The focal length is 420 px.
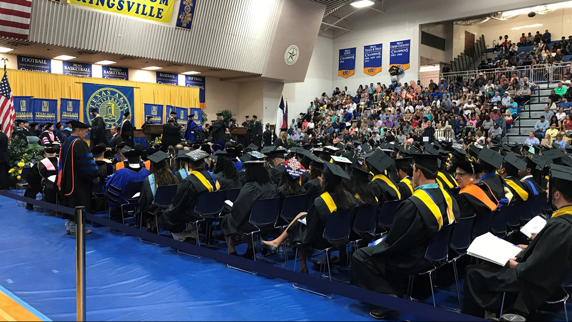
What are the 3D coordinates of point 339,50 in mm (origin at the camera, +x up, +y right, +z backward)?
(7509, 3635, -28797)

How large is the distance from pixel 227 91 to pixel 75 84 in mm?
9006

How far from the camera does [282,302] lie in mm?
4055

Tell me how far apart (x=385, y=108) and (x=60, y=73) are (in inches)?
615

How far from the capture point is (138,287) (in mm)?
4391

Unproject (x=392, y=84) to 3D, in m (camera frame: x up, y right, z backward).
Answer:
(4.57, 6.35, -25.22)

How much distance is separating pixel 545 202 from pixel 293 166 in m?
3.95

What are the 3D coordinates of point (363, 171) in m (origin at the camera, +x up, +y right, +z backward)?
(-0.13, 0.98, -5.38)

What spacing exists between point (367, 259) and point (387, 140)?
14.5 meters

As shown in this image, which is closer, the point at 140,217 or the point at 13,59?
the point at 140,217

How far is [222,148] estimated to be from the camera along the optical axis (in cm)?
1126

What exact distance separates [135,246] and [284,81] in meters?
19.4

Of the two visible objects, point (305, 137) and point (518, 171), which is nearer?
point (518, 171)

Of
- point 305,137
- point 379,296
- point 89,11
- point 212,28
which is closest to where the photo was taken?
point 379,296

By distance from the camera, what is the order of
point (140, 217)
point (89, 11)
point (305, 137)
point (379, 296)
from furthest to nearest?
point (305, 137) → point (89, 11) → point (140, 217) → point (379, 296)

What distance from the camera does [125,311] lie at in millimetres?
3699

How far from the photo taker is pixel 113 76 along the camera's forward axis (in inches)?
757

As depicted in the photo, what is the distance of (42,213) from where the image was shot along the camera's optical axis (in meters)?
8.13

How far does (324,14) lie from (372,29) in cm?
396

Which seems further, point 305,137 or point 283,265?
point 305,137

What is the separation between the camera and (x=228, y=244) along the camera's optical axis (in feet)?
19.4

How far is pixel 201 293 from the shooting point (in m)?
4.24

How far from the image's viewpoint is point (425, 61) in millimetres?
27422
